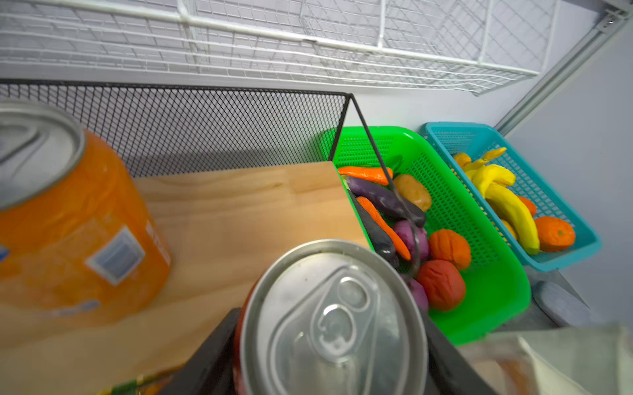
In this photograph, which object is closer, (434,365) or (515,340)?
(434,365)

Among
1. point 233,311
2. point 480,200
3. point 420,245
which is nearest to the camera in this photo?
point 233,311

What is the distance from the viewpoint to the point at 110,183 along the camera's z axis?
0.096 meters

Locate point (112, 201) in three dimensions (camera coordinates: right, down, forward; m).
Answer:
(-0.090, 0.003, 0.096)

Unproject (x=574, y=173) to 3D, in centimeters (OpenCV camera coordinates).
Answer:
(62.3, -4.8, 54.0)

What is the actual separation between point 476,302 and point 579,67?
58.1cm

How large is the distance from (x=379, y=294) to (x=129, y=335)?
0.169 m

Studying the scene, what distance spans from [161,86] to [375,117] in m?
0.394

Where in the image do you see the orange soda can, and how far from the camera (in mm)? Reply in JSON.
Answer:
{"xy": [75, 219], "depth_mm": 82}

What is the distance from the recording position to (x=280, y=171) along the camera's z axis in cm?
25.2

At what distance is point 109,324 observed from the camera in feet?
0.468

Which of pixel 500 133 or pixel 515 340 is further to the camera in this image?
pixel 500 133

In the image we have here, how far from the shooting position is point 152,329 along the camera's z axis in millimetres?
149

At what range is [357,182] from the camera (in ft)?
1.469

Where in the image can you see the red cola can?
(330, 321)

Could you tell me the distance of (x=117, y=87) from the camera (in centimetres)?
15.4

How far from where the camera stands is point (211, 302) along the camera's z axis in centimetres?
16.6

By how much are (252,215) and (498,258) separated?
0.420 meters

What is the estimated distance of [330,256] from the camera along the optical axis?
8.3 cm

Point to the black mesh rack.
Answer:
(205,130)
